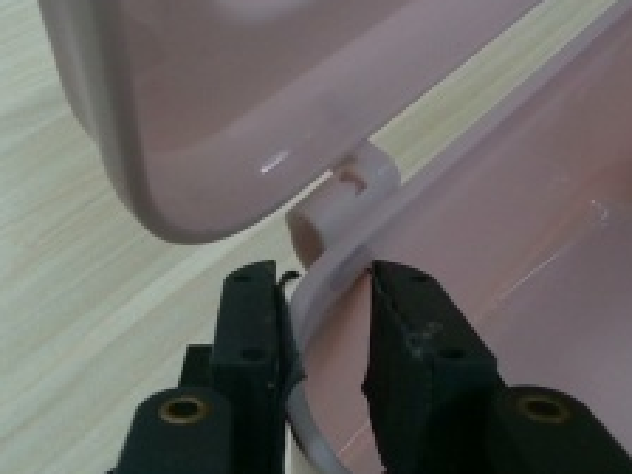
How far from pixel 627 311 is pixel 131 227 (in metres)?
0.20

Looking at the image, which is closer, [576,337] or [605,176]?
[576,337]

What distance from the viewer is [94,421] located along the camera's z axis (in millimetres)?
203

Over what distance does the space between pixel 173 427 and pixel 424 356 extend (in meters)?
0.03

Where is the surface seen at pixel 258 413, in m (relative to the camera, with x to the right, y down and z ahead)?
(-0.007, 0.021, 0.070)

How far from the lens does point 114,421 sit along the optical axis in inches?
8.02

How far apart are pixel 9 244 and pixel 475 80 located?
0.791 feet

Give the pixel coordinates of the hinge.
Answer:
(345, 190)

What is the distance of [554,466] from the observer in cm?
5.6

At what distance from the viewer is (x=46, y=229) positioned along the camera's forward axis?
25.3 centimetres

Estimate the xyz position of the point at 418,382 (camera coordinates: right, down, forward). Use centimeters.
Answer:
(1.2, 1.8, 7.4)

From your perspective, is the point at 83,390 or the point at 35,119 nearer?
the point at 83,390

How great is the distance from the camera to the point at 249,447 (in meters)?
0.07

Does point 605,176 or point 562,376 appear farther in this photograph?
point 605,176

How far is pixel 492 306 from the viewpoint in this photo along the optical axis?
9.17 inches

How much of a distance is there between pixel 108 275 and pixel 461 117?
0.18 m

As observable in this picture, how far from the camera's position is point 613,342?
228 mm

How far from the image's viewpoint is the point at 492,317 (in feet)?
0.76
